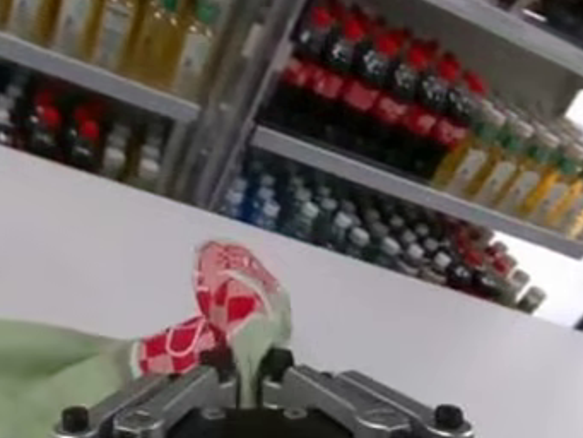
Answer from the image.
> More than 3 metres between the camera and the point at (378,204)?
No
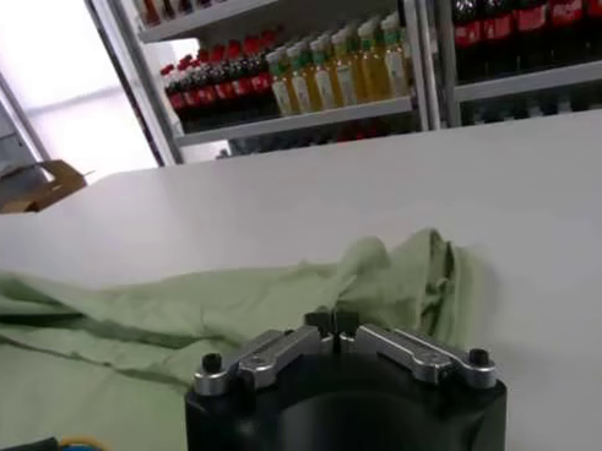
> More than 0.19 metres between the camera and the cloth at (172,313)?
Yes
